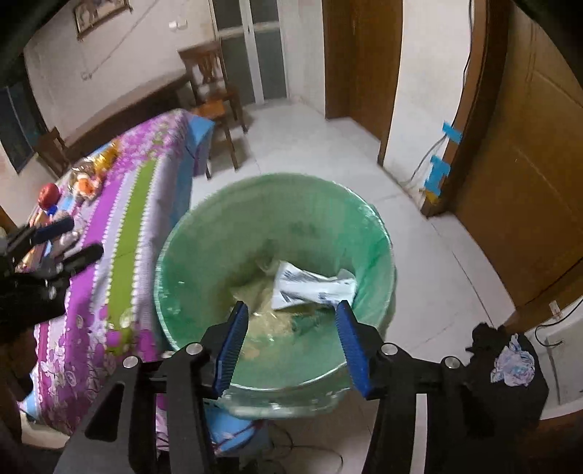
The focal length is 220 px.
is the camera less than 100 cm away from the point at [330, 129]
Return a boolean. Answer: false
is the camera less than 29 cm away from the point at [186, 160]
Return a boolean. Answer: false
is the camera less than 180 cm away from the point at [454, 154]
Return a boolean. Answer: true
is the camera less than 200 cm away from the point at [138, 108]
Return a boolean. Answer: true
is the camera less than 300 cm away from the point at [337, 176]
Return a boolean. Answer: true
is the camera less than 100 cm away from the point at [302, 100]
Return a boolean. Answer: false
